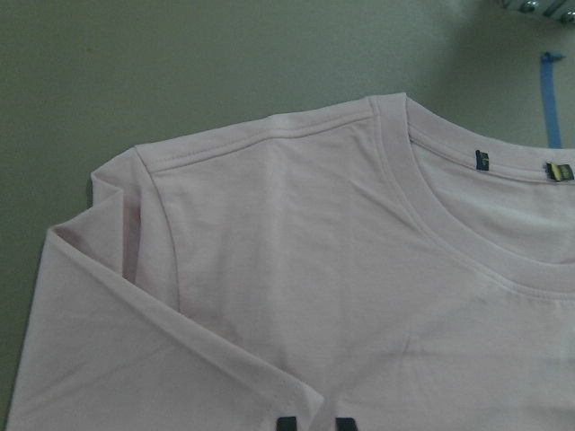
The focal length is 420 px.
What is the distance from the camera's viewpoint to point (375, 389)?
19.4 centimetres

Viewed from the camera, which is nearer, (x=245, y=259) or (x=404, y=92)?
(x=245, y=259)

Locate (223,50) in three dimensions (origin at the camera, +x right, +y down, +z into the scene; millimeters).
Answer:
(-36, -93, 233)

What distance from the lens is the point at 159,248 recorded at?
0.193 meters

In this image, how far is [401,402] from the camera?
0.194 metres

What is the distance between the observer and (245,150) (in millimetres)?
217

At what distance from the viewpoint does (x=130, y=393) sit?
17.3 cm

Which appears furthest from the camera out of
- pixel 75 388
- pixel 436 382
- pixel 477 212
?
pixel 477 212

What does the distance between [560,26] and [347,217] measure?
22.5 cm

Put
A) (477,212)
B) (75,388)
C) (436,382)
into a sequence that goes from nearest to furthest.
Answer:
(75,388), (436,382), (477,212)

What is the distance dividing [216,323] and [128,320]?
0.038m

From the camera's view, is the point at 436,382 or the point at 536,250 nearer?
the point at 436,382

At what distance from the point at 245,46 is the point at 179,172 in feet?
0.282

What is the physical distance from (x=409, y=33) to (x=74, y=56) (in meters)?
0.196

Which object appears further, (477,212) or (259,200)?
(477,212)

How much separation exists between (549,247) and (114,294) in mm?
232

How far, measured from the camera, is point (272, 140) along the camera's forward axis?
0.222 m

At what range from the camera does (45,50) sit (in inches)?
8.31

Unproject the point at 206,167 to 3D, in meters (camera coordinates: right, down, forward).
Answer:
(-0.041, -0.025, 0.210)

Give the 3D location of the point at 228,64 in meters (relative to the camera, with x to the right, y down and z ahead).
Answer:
(-0.033, -0.085, 0.231)

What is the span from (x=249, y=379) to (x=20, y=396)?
91 mm

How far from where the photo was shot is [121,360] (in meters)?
0.176

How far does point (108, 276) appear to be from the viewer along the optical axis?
18.5cm
